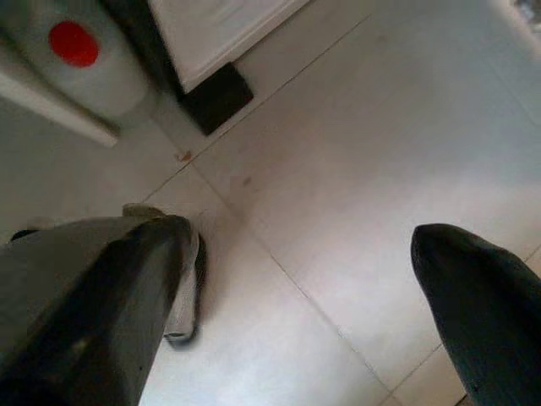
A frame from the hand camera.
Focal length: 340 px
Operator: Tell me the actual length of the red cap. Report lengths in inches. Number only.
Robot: 2.1
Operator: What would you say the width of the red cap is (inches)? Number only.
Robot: 1.5
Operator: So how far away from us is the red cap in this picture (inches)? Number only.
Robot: 13.8
